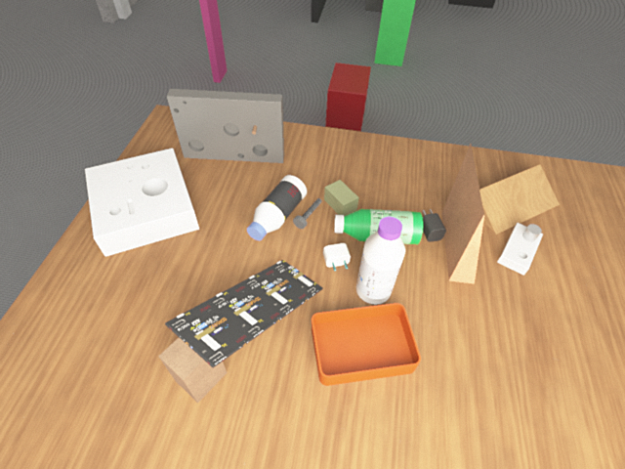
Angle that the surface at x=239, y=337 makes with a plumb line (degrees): 65
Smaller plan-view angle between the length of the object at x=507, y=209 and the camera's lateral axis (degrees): 28
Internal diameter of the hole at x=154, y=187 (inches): 1.7
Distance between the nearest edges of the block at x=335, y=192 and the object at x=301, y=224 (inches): 0.5
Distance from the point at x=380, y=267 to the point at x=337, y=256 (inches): 4.3
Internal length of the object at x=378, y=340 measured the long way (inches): 5.1
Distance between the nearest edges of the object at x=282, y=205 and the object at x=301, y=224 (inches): 0.4
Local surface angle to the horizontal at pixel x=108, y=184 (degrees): 0
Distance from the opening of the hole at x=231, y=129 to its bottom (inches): 0.3
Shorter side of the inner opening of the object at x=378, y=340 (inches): 3.4
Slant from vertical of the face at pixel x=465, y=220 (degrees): 0
